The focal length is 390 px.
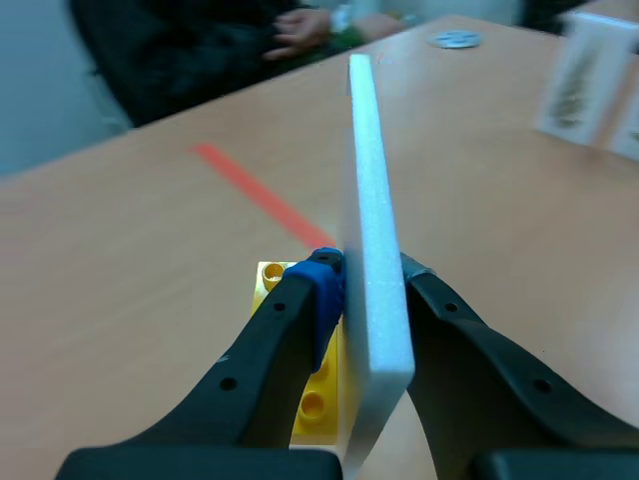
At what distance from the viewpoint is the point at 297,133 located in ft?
1.449

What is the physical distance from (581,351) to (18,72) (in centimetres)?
99.9

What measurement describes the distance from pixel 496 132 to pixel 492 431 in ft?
1.358

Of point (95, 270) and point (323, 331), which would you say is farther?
point (95, 270)

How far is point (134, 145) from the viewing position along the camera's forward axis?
17.61 inches

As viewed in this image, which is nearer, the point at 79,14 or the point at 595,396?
the point at 595,396

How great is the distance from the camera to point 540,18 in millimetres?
1333

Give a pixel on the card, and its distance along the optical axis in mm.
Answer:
(374,240), 88 mm

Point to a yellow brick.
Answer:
(312, 395)

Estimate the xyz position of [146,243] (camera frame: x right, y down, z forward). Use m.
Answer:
(-0.150, -0.004, 0.334)

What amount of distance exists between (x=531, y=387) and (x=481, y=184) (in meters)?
0.326

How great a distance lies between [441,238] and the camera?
316mm

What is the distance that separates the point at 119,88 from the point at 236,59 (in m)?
0.208

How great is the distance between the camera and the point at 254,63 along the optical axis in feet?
2.355

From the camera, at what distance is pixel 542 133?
1.369ft

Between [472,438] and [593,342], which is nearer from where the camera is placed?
[472,438]

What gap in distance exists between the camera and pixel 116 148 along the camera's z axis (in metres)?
0.447

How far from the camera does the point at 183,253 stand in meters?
0.322

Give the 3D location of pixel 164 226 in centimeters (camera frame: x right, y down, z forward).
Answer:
(-14.0, -1.9, 34.7)
